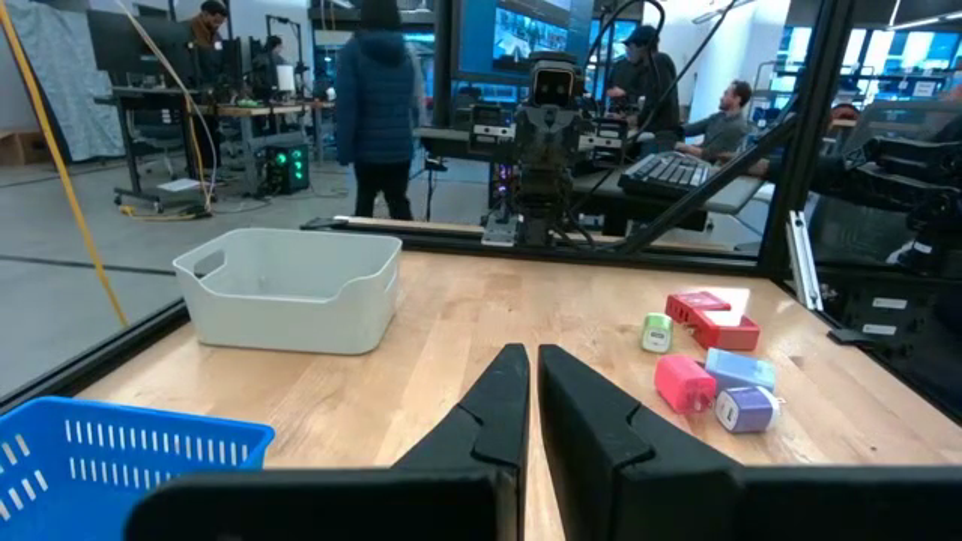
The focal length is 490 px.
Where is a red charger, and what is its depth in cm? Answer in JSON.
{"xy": [683, 380], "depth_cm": 41.7}
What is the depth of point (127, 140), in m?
3.226
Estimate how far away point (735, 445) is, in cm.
39.6
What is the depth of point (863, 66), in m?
3.568
